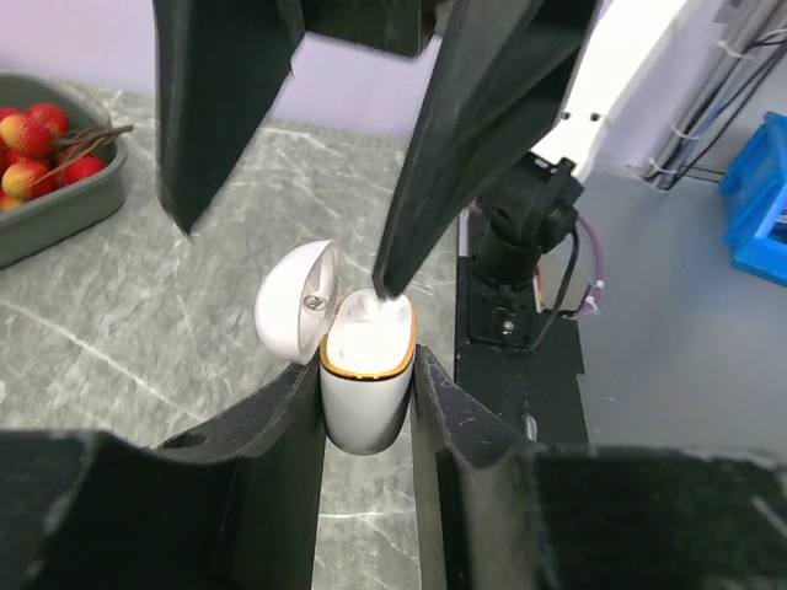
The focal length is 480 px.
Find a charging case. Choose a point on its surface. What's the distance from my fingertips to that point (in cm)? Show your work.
Where the fingertips would meet: pixel (372, 355), depth ≈ 14.9 cm
Charging case: pixel (362, 334), depth ≈ 12.1 cm
Forward = object depth − fingertip depth = 12.1 − 14.9 = -2.8 cm
Right of the fingertips ≈ -0.2 cm
Down from the fingertips ≈ -0.8 cm
Total distance = √(forward² + right² + down²) = √((-2.8)² + (-0.2)² + (-0.8)²) = 2.9 cm
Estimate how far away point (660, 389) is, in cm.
45.3
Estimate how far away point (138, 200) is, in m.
0.53
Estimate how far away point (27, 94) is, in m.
0.54
